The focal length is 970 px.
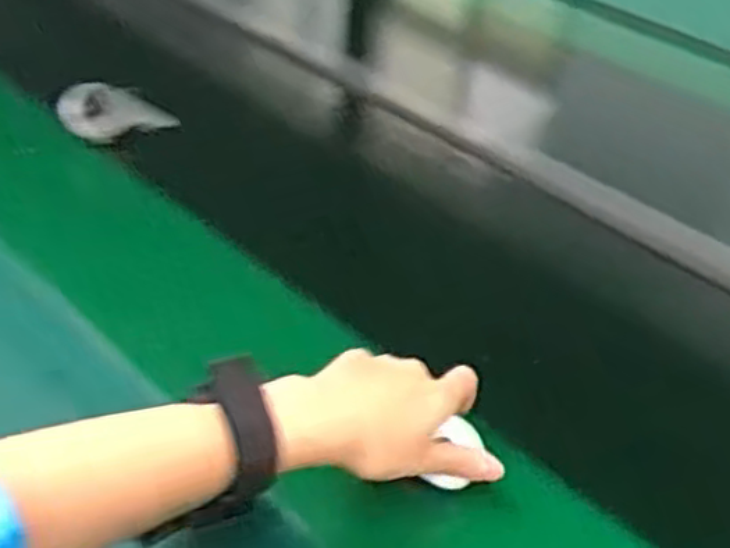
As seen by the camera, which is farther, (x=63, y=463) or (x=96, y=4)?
(x=96, y=4)

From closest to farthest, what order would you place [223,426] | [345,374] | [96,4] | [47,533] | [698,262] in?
[47,533] < [223,426] < [345,374] < [698,262] < [96,4]

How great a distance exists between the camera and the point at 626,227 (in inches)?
32.28

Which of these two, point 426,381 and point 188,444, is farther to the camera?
point 426,381

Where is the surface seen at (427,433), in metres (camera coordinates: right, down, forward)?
(0.032, 0.083, 0.503)

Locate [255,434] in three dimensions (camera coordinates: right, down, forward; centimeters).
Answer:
(-4.8, 7.0, 42.7)

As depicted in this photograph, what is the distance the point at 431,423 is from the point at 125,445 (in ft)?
0.546

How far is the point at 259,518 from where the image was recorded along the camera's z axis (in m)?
0.510

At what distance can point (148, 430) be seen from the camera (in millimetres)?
417

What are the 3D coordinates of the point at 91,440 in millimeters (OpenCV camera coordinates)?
(-113, 68, 405)

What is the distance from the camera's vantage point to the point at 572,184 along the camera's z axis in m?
0.849

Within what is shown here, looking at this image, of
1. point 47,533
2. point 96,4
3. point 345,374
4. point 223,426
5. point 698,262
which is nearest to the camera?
point 47,533

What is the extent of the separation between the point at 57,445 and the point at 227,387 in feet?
0.248

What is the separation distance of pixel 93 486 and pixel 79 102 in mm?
527

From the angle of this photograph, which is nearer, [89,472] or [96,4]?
[89,472]

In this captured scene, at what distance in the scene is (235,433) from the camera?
0.428 m

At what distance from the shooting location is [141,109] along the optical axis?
0.884 meters

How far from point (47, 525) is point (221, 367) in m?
0.097

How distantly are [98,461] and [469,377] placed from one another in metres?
0.224

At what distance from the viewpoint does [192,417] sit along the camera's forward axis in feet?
1.398

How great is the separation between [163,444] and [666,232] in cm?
51.8

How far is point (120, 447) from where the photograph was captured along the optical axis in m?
0.407

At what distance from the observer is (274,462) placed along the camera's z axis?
0.427 m
